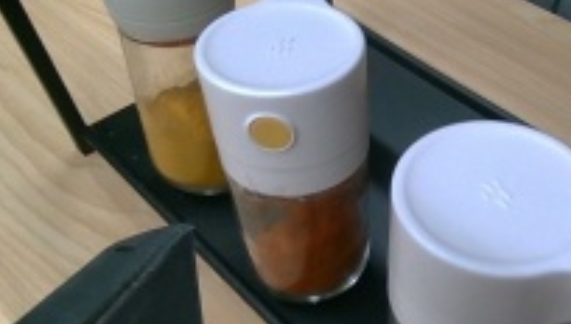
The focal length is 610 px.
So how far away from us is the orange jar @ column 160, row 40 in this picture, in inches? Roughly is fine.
11in.
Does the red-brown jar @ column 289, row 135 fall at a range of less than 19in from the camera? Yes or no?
Yes.
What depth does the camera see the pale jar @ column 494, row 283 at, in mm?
145mm.
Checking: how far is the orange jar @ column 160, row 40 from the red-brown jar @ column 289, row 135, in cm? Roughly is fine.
10cm.
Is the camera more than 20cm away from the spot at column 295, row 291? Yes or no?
Yes.
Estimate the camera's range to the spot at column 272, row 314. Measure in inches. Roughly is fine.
11in.
